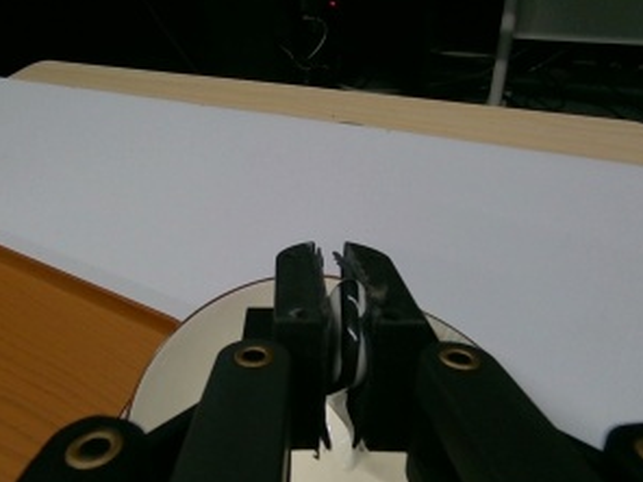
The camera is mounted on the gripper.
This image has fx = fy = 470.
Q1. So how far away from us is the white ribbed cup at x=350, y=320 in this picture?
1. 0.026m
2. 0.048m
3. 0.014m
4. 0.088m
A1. 4

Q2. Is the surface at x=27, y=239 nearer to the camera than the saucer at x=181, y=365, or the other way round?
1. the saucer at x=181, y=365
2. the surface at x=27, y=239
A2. 1

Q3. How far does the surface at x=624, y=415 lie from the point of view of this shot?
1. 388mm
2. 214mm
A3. 2

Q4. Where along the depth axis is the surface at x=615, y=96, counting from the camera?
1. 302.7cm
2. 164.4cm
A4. 2

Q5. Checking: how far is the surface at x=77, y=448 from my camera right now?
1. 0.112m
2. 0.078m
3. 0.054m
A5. 3

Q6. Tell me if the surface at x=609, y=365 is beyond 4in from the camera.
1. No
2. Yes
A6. 2

